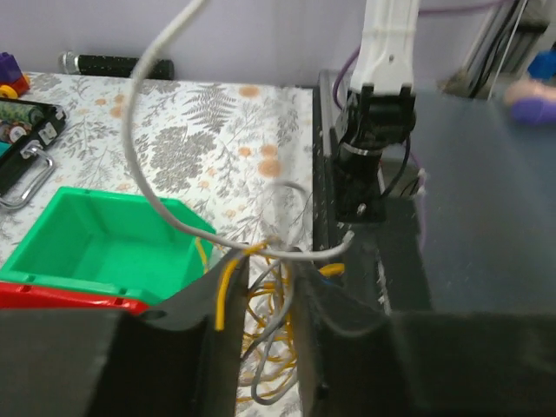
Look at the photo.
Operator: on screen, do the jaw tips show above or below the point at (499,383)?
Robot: above
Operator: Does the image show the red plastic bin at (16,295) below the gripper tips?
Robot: yes
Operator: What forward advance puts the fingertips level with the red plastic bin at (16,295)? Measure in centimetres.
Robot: 5.4 cm
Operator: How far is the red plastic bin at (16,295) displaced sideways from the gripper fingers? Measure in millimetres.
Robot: 232 mm to the left
